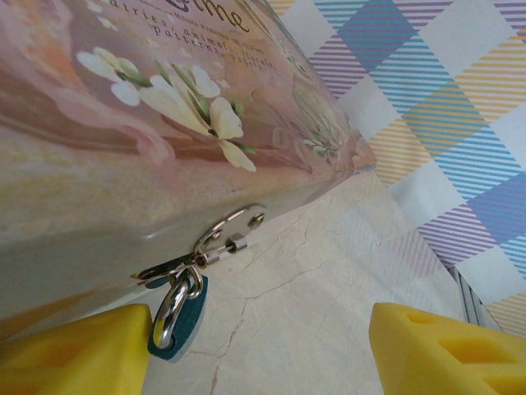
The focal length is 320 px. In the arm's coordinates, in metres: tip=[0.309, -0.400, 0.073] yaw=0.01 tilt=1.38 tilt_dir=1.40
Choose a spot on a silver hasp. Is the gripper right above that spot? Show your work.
Silver hasp: at (231, 220)
Going straight down, the gripper lands at: (163, 373)
Error right in the image ≈ -0.023 m, after correcting for the viewing angle (in raw pixels, the point is right of the landing spot)
Error up in the image ≈ 0.015 m
Image right, in the arm's axes = (cos(yaw), sin(yaw)) = (cos(0.01), sin(0.01)) = (1.000, 0.010)
Image up, in the arm's axes = (-sin(yaw), cos(yaw)) = (-0.010, 1.000)
Move = error right × image right + error up × image up = -0.023 × (1.000, 0.010) + 0.015 × (-0.010, 1.000) = (-0.023, 0.015) m
Target = tip + move = (0.309, -0.400) + (-0.023, 0.015) = (0.286, -0.385) m
Distance to move = √((-0.023)² + 0.015²) = 0.027 m
Lined up (within 0.02 m)? 0.027 ≥ 0.02, so no
